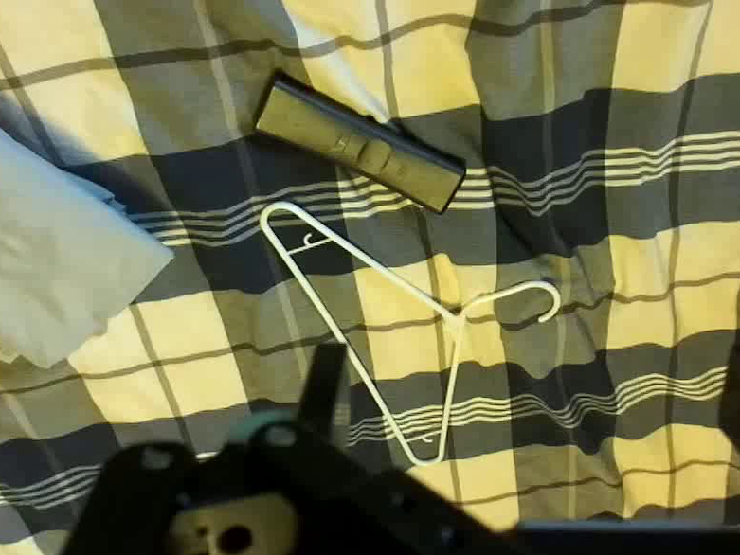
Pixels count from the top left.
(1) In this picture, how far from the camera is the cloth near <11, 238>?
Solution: 0.576 meters.
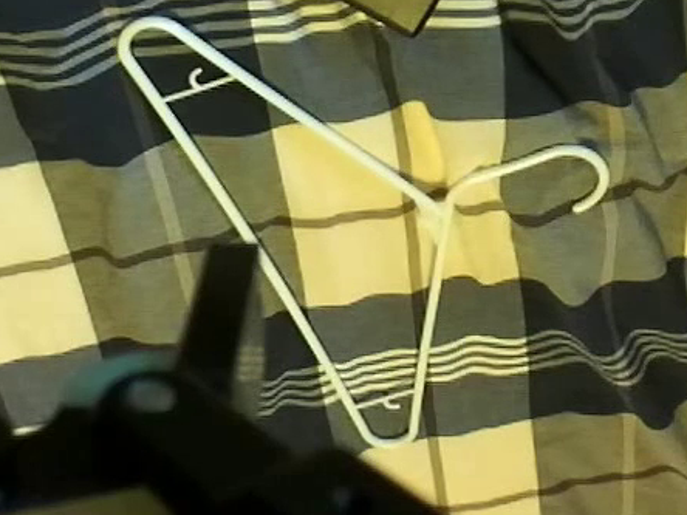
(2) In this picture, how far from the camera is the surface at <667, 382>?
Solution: 0.901 meters.
